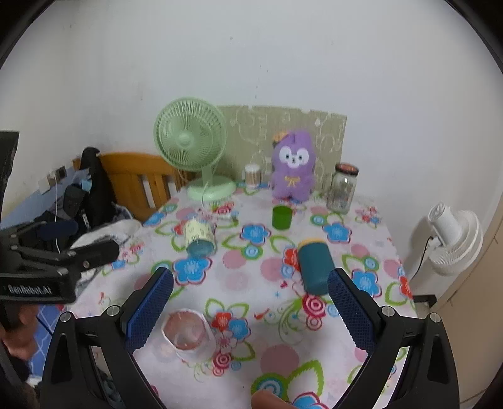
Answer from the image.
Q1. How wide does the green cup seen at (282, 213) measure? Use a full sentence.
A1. The green cup seen at (282, 213) is approximately 4.9cm in width.

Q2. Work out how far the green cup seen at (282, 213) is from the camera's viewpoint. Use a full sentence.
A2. The distance between the lens and the green cup seen at (282, 213) is 47.8cm.

